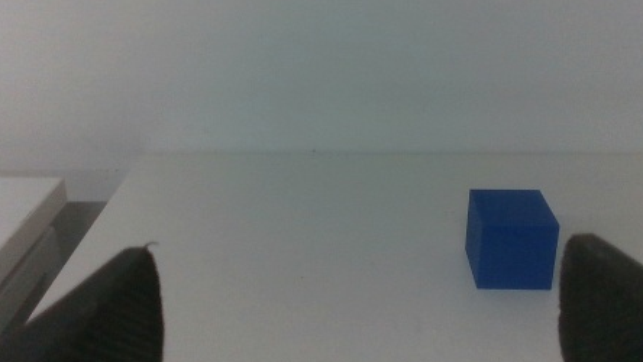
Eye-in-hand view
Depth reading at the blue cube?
43.5 cm
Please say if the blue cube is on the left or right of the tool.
Right
